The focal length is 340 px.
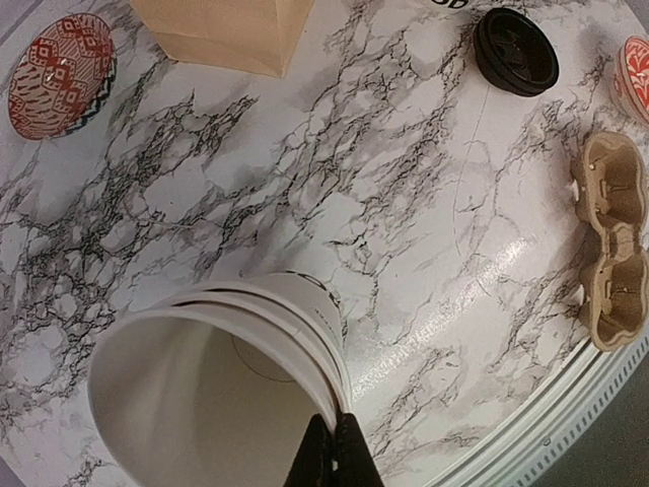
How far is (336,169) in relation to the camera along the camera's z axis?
267 millimetres

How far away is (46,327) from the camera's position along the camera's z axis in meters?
0.252

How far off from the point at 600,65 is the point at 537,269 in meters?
0.276

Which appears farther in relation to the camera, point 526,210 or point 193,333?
point 526,210

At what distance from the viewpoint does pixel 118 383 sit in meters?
0.100

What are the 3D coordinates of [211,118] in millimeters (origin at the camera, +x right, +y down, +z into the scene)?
(-99, -109, 258)

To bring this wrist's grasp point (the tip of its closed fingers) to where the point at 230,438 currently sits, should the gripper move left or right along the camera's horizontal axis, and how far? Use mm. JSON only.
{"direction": "left", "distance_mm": 46}

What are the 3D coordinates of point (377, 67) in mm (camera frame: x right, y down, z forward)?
(40, -158, 266)

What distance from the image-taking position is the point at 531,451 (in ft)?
0.968

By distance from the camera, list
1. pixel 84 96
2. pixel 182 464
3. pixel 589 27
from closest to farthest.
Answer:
pixel 182 464
pixel 84 96
pixel 589 27

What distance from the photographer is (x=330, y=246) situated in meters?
0.269

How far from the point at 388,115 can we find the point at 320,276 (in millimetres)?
144

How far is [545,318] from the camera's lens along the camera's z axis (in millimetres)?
286

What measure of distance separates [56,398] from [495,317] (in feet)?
1.463

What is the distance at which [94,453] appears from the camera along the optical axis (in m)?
0.260

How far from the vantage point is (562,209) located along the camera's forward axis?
0.283 meters

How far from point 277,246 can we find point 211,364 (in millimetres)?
125

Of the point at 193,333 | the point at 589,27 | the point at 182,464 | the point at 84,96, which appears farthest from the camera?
the point at 589,27

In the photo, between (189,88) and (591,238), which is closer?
(189,88)

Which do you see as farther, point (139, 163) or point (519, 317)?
point (519, 317)

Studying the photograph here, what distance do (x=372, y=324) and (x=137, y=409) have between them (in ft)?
0.648

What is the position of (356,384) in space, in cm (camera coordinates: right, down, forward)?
(2.1, 11.2, 27.3)

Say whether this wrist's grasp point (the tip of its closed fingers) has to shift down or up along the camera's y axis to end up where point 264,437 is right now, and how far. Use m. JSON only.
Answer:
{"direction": "down", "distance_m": 0.031}

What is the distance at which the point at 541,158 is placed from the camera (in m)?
0.280

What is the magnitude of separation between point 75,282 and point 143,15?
0.233 m

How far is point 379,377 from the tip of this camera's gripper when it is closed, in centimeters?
19.5

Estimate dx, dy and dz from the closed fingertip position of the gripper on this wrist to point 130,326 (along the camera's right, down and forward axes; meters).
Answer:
(-0.065, -0.029, 0.001)
